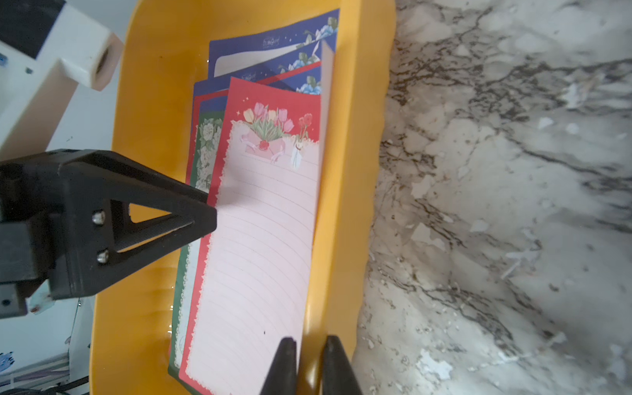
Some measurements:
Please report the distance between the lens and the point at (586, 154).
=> 109 millimeters
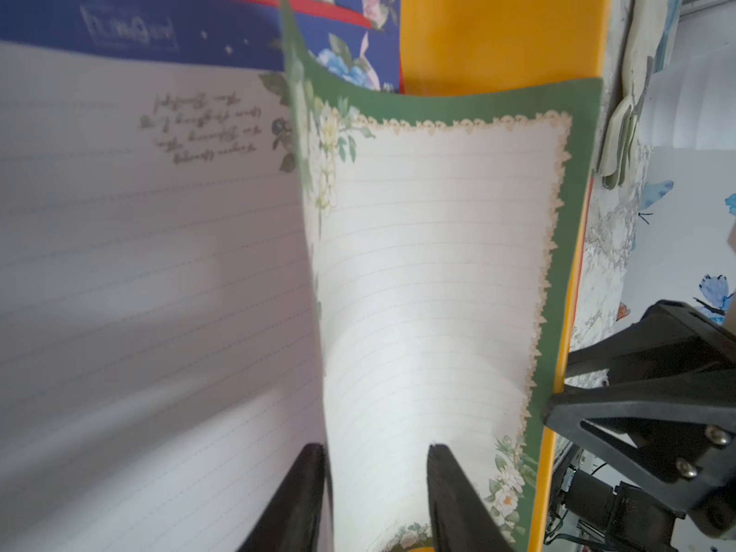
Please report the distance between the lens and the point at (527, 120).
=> 99 millimeters
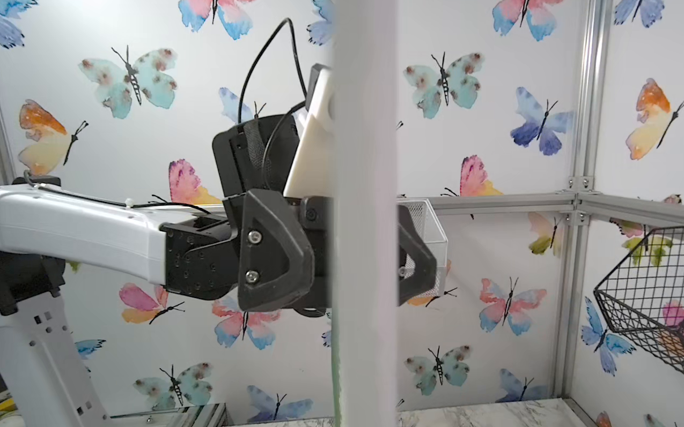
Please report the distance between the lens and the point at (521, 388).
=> 739 millimeters
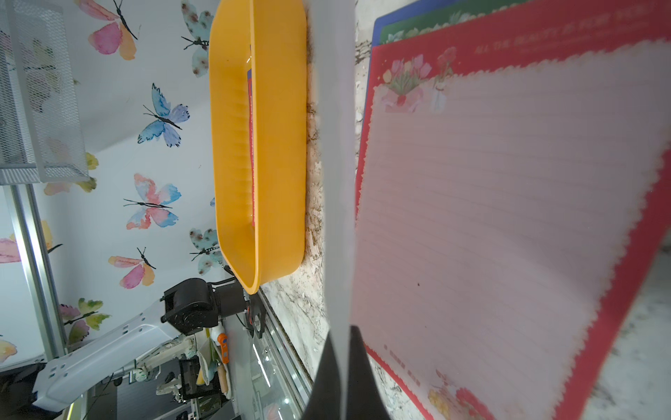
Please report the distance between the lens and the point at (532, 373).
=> 122 millimeters
